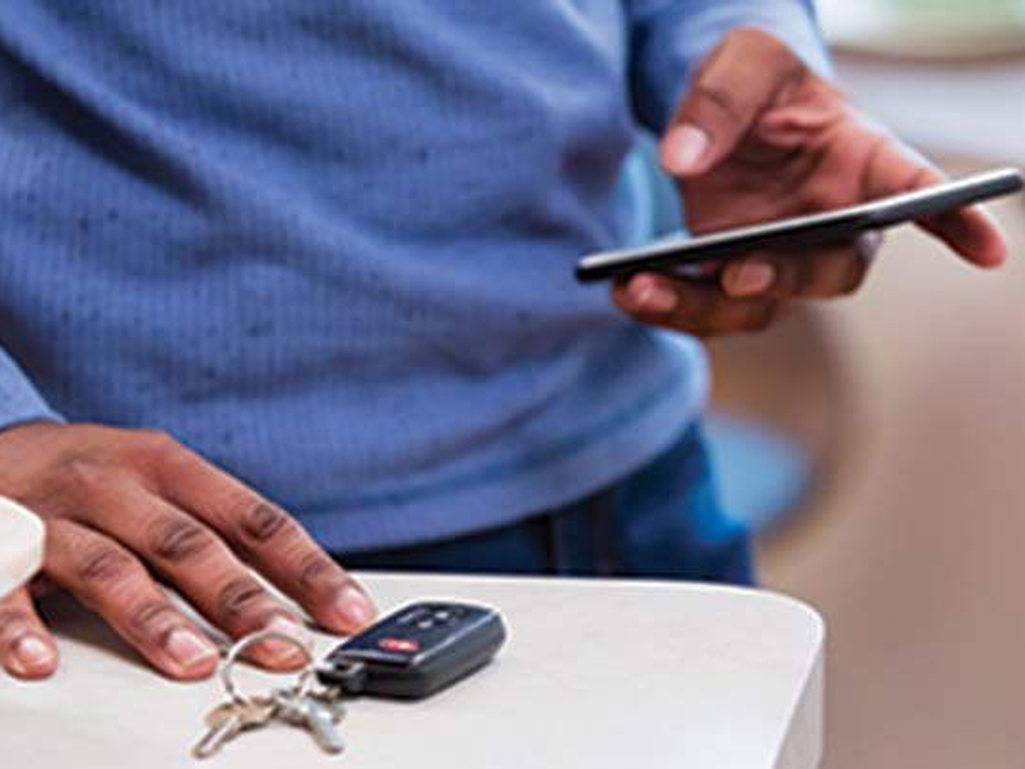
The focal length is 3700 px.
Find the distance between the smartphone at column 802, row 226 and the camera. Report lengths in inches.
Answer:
50.5 in
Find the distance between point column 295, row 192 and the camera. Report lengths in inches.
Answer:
53.3 in
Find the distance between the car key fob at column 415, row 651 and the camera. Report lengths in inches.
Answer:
41.7 in
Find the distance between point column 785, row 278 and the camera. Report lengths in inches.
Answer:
53.8 in
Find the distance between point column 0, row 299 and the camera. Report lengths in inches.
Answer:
53.3 in
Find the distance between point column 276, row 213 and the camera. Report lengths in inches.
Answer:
52.7 in
